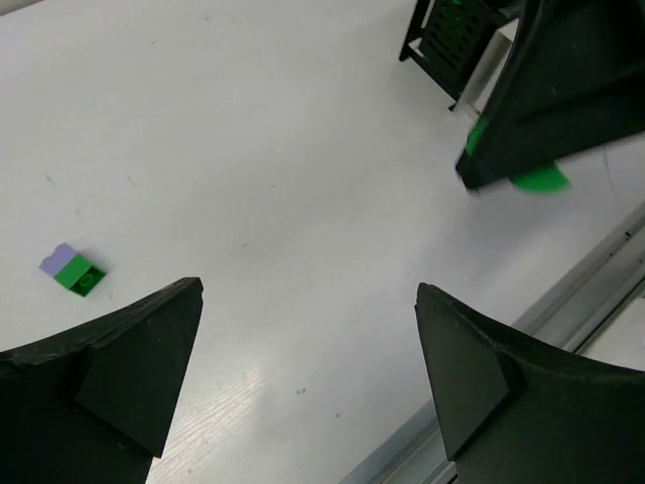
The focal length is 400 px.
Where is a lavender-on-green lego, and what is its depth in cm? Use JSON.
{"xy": [73, 270], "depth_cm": 36.9}
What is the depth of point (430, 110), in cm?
51.2
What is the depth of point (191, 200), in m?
0.439
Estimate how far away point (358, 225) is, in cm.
44.4
